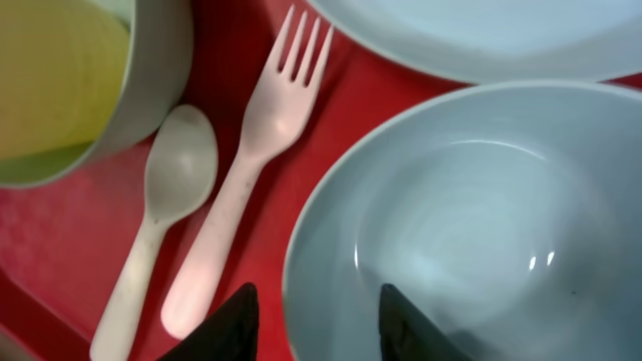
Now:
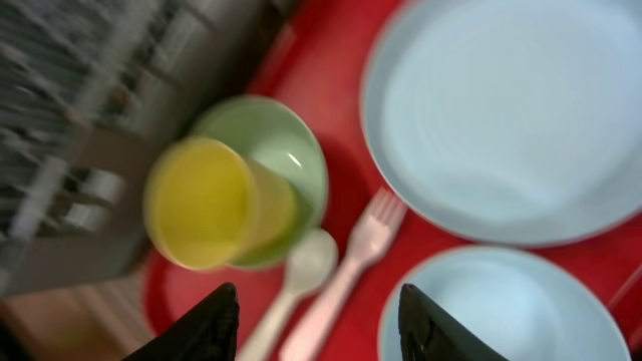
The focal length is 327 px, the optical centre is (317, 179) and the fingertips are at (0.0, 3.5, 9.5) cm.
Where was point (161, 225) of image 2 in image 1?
out of view
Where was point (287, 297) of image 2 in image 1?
[149, 228]
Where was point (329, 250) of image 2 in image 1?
[208, 144]
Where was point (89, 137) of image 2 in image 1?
out of view
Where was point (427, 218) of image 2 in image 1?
[379, 51]
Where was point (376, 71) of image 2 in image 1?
out of view
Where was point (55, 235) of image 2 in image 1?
out of view
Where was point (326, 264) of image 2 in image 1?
[206, 170]
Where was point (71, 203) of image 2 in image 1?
out of view
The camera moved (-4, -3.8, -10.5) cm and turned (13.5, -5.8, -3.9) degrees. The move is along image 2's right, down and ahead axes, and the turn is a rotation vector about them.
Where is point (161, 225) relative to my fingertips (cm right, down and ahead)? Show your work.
Same point in image 1: out of view, so can't triangulate
Depth ≈ 20.3 cm
Right of the camera = (x - centre x) * depth / focal length = (161 - 317) * 20.3 / 327 = -9.7 cm
Down from the camera = (y - centre y) * depth / focal length = (225 - 179) * 20.3 / 327 = 2.9 cm
From the fingertips = (right, down, depth) - fingertips = (-9.7, 2.9, 20.3) - (0.0, 3.5, 9.5) = (-9.7, -0.6, 10.8) cm
If I closed now, would that point be between the fingertips? no
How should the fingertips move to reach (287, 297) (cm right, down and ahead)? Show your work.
Same point in image 1: (149, 228)
Lens distortion: small
With the camera's turn undone = (149, 228) rotated by (-13.5, 5.8, 3.9) degrees = (175, 296)
Disparity in x = 175 - 287 = -112 px
Pixels from centre = 175 - 317 = -142 px
Depth = (focal length * move right - pixels from centre * move ahead) / disparity = (327 * (-4) - (-142) * (-10.5)) / (-112) = (-1308 - 1491) / (-112) = -2799 / (-112) = 25.0 cm
Right of the camera = (x - centre x) * depth / focal length = (287 - 317) * 25.0 / 327 = -2.3 cm
Down from the camera = (y - centre y) * depth / focal length = (297 - 179) * 25.0 / 327 = 9.0 cm
From the fingertips = (right, down, depth) - fingertips = (-2.3, 9.0, 25.0) - (0.0, 3.5, 9.5) = (-2.3, 5.5, 15.5) cm
If I closed now, would that point be between the fingertips? no
